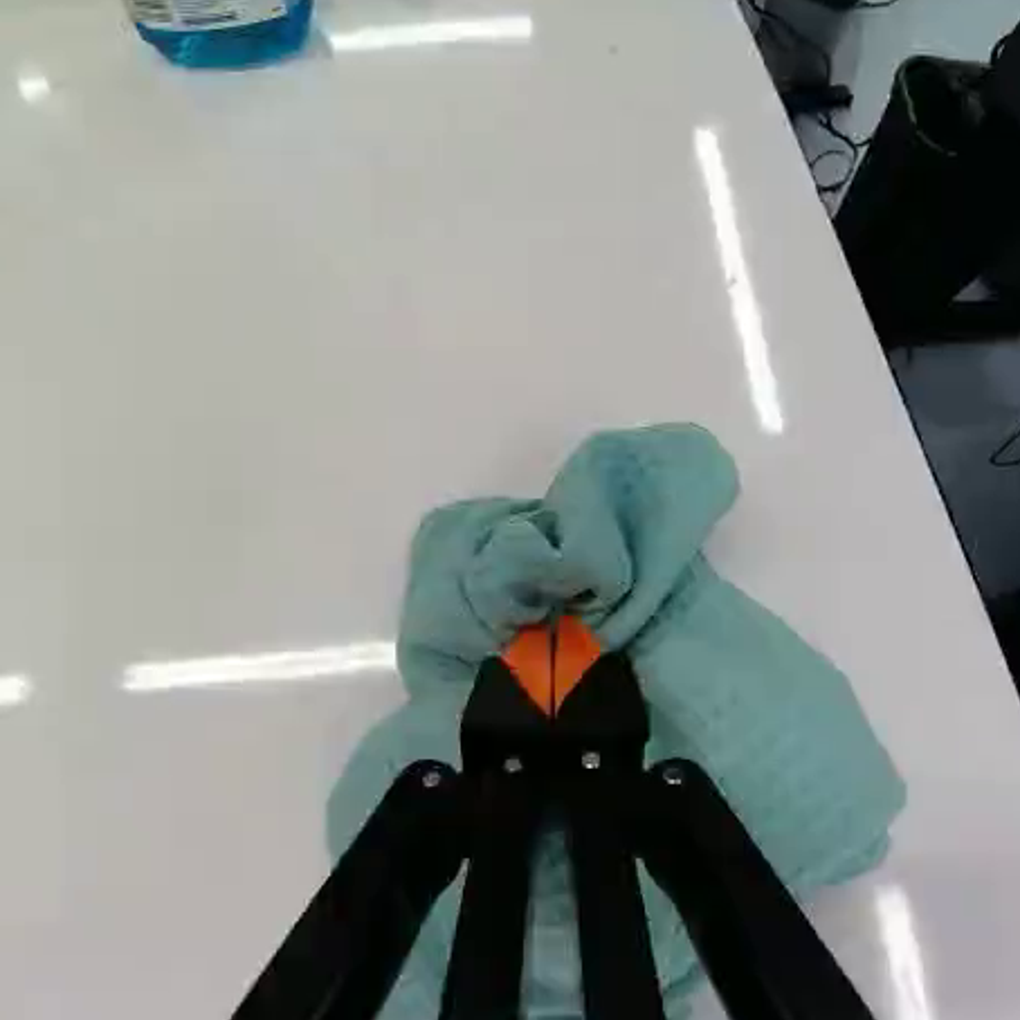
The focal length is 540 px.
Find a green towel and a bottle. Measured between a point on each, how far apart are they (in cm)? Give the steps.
Green towel: at (744, 699), depth ≈ 17.3 cm
Bottle: at (201, 25), depth ≈ 30.9 cm
Gap in the image plane ≈ 45.3 cm
Depth gap = 30.9 - 17.3 = 13.6 cm
Distance = √(gap in the image plane² + depth gap²) = √(45.3² + 13.6²) = 47.3 cm
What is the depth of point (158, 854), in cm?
19.3
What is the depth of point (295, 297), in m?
0.27
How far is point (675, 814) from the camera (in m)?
0.12
